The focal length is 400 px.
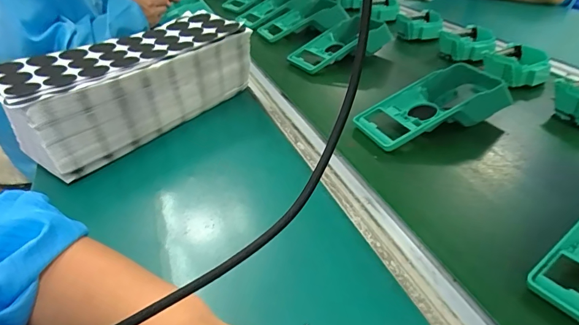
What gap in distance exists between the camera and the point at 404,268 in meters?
0.327

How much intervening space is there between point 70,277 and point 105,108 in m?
0.242

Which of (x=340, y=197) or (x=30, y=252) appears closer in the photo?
(x=30, y=252)

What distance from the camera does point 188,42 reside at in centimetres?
52.1

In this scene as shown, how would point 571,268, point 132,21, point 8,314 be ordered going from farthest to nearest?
1. point 132,21
2. point 571,268
3. point 8,314

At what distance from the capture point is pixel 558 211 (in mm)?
410

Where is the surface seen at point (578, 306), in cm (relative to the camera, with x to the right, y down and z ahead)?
(20.3, 10.2, 28.7)

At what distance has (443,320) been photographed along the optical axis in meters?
0.287

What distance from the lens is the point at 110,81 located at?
44.1 centimetres

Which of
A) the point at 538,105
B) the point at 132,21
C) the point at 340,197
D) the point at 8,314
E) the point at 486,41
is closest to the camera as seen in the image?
the point at 8,314

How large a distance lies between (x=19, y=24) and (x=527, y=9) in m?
1.018

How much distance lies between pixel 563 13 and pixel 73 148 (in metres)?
1.014

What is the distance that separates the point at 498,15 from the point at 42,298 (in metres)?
1.055

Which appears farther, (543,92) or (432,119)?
(543,92)

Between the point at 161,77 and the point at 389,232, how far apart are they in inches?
12.72

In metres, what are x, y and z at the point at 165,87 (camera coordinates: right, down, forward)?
(-0.155, -0.094, 0.493)

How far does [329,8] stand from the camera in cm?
85.1

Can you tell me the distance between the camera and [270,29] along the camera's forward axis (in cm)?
86.9

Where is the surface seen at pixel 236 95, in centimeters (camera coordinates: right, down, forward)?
(-8.2, -10.4, 61.0)

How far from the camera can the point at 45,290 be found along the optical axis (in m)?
0.249

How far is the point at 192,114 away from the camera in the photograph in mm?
545

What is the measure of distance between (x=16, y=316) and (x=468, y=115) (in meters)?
0.486

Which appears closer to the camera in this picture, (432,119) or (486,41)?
(432,119)
